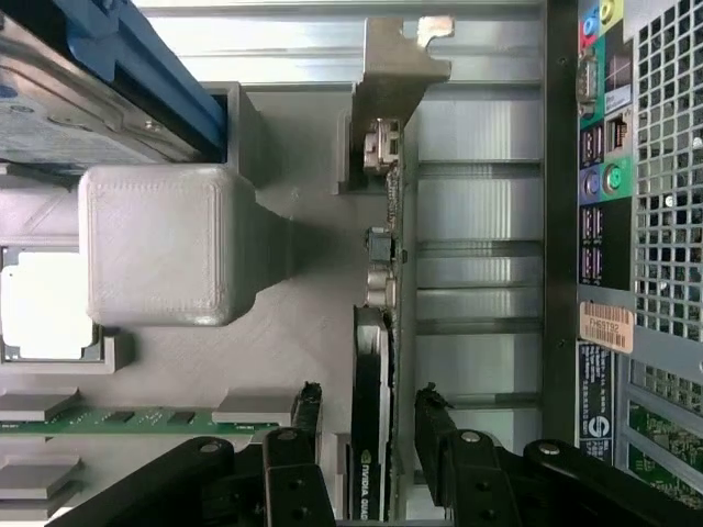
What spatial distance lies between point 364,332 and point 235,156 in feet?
0.29

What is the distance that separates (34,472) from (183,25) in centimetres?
23.1

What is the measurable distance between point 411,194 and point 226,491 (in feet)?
0.53

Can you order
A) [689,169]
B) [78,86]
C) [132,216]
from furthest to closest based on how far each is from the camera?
[689,169] > [78,86] > [132,216]

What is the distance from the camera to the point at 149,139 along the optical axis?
14.1 cm

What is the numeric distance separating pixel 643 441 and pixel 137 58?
24.0cm

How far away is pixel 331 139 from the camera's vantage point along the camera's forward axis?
21.4 cm

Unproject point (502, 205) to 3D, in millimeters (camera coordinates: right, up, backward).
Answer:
(77, 32, -220)

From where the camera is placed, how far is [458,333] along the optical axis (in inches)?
8.79

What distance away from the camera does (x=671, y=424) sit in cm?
17.2

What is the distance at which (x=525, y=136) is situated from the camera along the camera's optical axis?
219 mm

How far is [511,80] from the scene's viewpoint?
217mm

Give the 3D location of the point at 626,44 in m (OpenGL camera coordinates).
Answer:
(0.108, 0.088, -0.167)

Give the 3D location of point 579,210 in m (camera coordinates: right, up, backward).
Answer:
(0.108, 0.027, -0.202)

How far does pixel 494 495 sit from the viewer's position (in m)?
0.08

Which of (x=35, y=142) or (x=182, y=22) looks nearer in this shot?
(x=35, y=142)

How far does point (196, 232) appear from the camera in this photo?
73 millimetres

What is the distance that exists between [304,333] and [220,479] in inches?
4.94

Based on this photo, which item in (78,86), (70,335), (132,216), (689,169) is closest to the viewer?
(132,216)

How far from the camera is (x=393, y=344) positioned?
0.14m

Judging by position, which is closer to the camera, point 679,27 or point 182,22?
point 679,27

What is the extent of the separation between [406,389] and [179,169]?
0.577ft

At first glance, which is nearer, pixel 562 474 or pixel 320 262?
pixel 562 474
